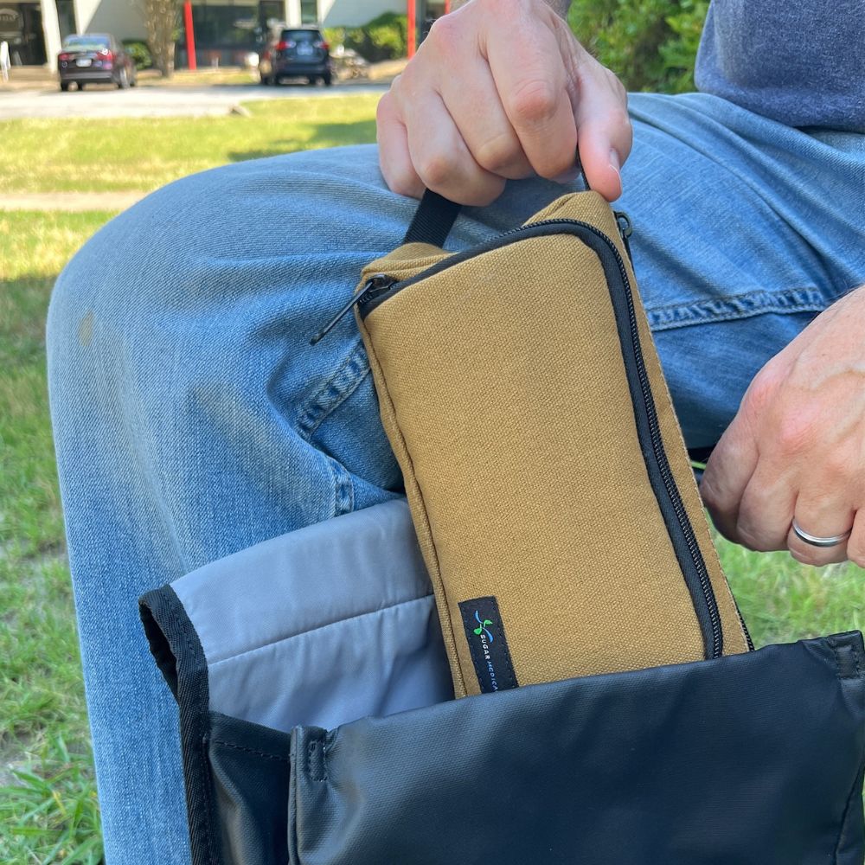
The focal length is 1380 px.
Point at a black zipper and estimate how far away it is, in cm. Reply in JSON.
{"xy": [637, 395], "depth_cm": 52.1}
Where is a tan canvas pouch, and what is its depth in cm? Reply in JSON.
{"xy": [541, 451], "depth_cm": 50.2}
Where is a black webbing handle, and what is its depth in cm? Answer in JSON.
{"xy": [444, 215], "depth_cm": 58.4}
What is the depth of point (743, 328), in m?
0.619
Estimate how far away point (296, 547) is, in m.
0.504
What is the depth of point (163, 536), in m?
0.537
